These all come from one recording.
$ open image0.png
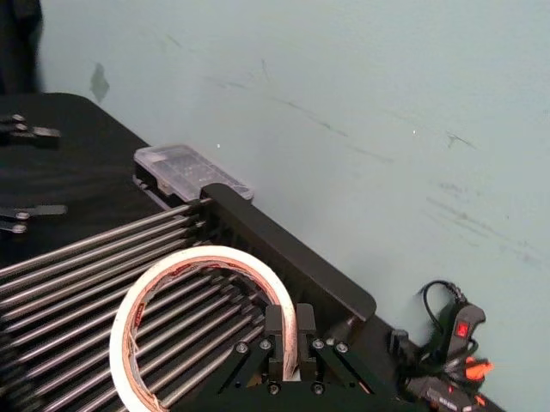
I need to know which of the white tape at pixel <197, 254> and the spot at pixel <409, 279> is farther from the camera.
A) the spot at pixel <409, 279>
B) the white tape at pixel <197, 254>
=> A
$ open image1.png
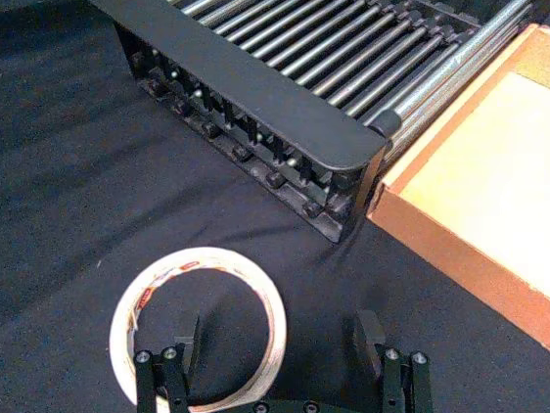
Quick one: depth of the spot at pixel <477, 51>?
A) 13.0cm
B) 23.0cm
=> B
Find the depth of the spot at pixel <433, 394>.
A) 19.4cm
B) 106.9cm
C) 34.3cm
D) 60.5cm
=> A
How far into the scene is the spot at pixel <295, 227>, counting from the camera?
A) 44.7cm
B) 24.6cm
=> B
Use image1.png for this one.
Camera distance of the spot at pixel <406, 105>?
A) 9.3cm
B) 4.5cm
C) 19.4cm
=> C
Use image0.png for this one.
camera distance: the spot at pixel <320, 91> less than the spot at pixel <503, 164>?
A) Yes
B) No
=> B
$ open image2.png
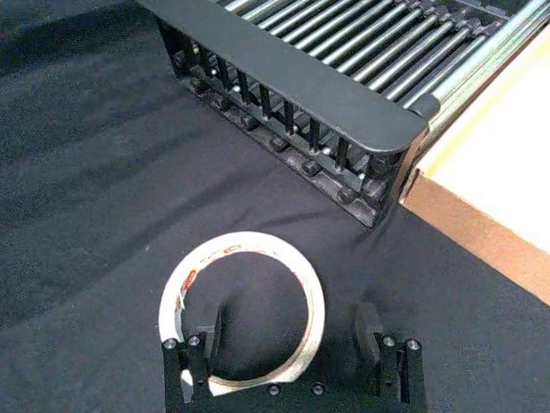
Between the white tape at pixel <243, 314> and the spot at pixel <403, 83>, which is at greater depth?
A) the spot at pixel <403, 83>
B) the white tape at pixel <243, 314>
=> A
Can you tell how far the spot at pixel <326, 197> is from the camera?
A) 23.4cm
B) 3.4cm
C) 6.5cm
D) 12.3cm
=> A
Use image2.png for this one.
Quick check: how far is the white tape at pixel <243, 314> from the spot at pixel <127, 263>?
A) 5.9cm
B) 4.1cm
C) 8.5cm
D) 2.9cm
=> C
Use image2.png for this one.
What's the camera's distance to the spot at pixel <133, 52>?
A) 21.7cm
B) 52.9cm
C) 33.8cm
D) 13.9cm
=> C
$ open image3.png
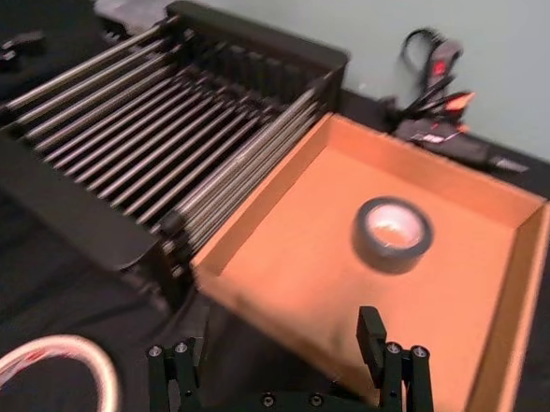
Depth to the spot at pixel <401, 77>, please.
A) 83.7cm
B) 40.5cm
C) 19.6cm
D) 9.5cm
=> B
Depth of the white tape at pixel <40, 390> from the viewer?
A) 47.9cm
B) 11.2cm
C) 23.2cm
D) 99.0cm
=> C
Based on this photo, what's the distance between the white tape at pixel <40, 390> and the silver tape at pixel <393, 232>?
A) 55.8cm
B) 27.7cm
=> B
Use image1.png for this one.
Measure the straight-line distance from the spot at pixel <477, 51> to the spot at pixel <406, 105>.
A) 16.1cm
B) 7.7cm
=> B
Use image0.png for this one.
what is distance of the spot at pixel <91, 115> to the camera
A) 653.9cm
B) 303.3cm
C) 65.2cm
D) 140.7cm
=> C
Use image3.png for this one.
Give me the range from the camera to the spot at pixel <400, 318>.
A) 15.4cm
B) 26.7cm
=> B
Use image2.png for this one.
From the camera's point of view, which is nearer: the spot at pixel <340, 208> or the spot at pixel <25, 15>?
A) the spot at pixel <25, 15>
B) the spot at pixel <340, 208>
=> B
